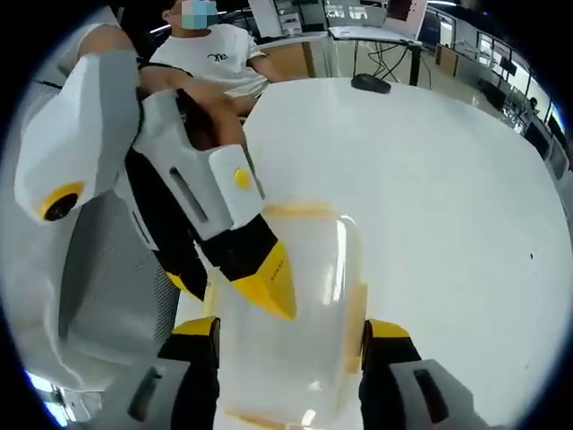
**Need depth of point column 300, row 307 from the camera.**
18.5 cm

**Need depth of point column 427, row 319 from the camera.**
14.5 cm

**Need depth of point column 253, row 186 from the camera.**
7.6 cm

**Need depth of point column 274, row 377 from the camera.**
15.6 cm

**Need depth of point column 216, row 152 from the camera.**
6.0 cm

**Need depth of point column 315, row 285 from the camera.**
19.2 cm

